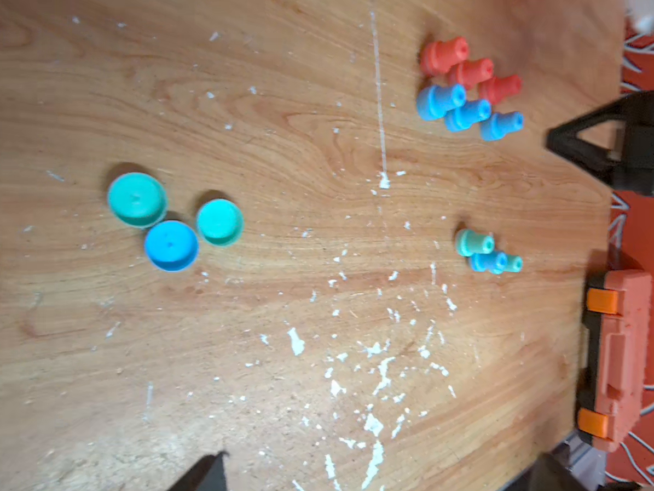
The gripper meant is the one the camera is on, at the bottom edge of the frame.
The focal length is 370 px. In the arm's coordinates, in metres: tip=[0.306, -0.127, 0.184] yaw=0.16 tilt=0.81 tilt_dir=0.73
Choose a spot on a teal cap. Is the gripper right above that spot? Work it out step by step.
Teal cap: at (138, 201)
Going straight down, the gripper lands at: (191, 339)
Error right in the image ≈ -0.024 m
Error up in the image ≈ 0.075 m
Image right, in the arm's axes = (cos(yaw), sin(yaw)) = (cos(0.16), sin(0.16)) = (0.987, 0.159)
Image up, in the arm's axes = (-sin(yaw), cos(yaw)) = (-0.159, 0.987)
Move = error right × image right + error up × image up = -0.024 × (0.987, 0.159) + 0.075 × (-0.159, 0.987) = (-0.036, 0.070) m
New position = tip + move = (0.306, -0.127) + (-0.036, 0.070) = (0.270, -0.057) m
Distance to move = √((-0.036)² + 0.070²) = 0.079 m
Lined up (within 0.02 m)? 0.079 ≥ 0.02, so no
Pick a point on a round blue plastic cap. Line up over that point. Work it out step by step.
Round blue plastic cap: at (171, 243)
Going straight down, the gripper lands at: (191, 339)
Error right in the image ≈ -0.009 m
Error up in the image ≈ 0.054 m
Image right, in the arm's axes = (cos(yaw), sin(yaw)) = (cos(0.16), sin(0.16)) = (0.987, 0.159)
Image up, in the arm's axes = (-sin(yaw), cos(yaw)) = (-0.159, 0.987)
Move = error right × image right + error up × image up = -0.009 × (0.987, 0.159) + 0.054 × (-0.159, 0.987) = (-0.017, 0.052) m
New position = tip + move = (0.306, -0.127) + (-0.017, 0.052) = (0.289, -0.075) m
Distance to move = √((-0.017)² + 0.052²) = 0.055 m
Lined up before the move (within 0.02 m)? 0.055 ≥ 0.02, so no
